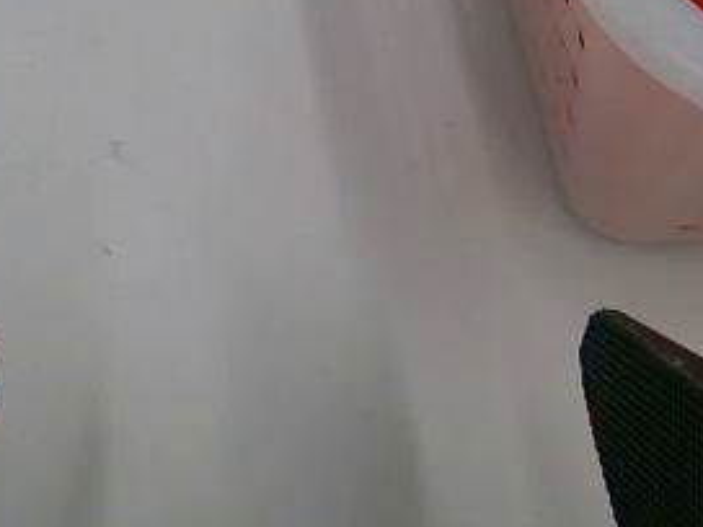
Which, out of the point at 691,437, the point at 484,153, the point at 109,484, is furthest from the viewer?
the point at 484,153

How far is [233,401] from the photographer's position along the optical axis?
8.60 inches

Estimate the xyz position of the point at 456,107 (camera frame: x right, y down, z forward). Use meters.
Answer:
(0.027, -0.041, 0.262)

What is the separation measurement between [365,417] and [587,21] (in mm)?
101

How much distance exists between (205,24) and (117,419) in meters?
0.111

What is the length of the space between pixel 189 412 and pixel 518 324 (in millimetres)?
77

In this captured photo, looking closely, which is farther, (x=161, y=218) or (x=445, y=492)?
(x=161, y=218)

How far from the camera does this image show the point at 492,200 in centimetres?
25.0

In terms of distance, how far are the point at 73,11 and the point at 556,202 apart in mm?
135

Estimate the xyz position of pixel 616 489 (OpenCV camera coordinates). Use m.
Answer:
(0.036, 0.031, 0.143)

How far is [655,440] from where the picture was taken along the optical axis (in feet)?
0.420

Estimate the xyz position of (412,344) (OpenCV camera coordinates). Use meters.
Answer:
(0.013, 0.018, 0.229)

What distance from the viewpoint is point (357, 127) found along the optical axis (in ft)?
0.839

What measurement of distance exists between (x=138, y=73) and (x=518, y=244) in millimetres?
105

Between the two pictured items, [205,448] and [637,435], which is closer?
[637,435]

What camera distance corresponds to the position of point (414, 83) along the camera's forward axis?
0.264 metres

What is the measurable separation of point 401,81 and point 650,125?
3.64 inches

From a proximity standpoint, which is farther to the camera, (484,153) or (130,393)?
(484,153)

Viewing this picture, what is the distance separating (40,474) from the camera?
206 mm

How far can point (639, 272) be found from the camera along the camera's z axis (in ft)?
0.804

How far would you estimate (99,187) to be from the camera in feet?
0.785

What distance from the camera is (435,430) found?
0.724ft

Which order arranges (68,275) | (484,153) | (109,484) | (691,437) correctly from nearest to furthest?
(691,437), (109,484), (68,275), (484,153)
